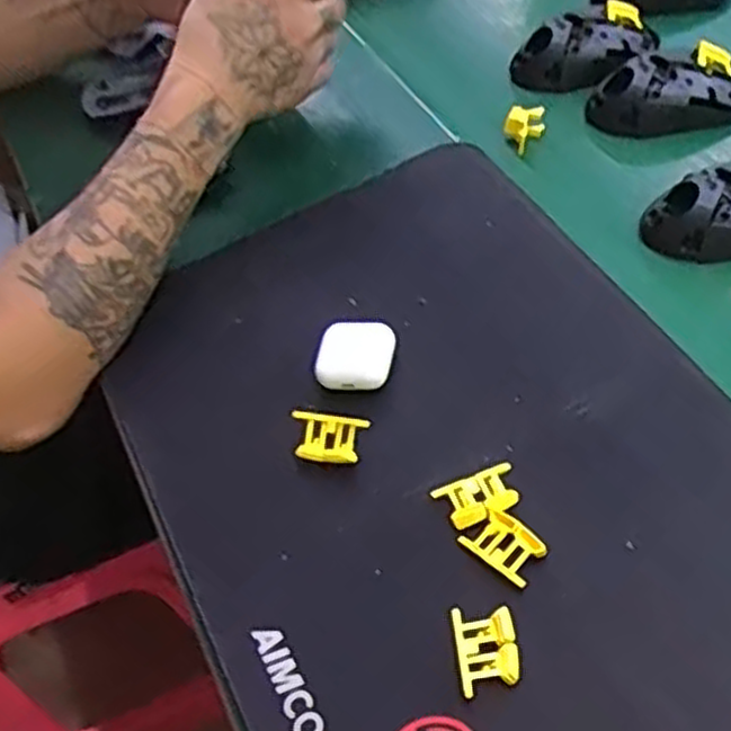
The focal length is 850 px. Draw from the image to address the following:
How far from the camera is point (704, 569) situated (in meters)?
0.385

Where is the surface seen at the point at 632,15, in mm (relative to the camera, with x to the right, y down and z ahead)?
(221, -282, 716)

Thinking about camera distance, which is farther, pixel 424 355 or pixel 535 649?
pixel 424 355

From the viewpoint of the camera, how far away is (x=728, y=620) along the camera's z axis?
1.207 ft

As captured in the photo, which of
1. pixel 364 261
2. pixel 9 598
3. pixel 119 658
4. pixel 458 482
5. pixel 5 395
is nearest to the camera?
pixel 458 482

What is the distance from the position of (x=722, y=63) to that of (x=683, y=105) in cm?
5.4

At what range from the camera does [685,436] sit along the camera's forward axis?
42.9 centimetres

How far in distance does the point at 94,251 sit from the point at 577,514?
32.8 cm

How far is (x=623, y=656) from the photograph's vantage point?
0.371 meters

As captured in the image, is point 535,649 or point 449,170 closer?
point 535,649

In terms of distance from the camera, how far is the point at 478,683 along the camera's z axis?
0.372 metres

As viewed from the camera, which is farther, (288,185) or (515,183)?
(288,185)

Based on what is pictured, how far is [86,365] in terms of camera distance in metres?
0.550

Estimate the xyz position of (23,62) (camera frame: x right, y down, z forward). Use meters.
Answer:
(-0.311, -0.275, 0.909)

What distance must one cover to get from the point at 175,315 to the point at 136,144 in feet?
0.350

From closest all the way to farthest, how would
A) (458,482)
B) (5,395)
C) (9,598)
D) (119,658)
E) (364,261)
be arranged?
(458,482), (5,395), (364,261), (9,598), (119,658)

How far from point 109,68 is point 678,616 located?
71.0cm

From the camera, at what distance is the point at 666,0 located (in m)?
0.734

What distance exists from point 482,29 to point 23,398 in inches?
22.94

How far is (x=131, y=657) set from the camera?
4.002 feet

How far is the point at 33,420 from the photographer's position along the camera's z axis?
1.804ft

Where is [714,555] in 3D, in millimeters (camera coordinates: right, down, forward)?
(171, 93, 387)

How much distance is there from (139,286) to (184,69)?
0.155 metres
